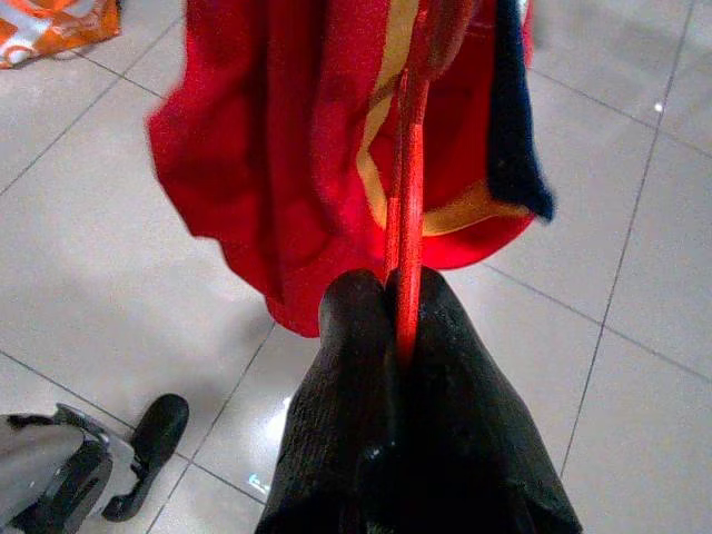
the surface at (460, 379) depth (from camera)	0.062 m.
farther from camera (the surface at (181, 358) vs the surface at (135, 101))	The surface at (135, 101).
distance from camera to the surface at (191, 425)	0.703 m.
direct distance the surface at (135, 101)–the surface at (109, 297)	0.408 m.
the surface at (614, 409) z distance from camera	0.783 m.
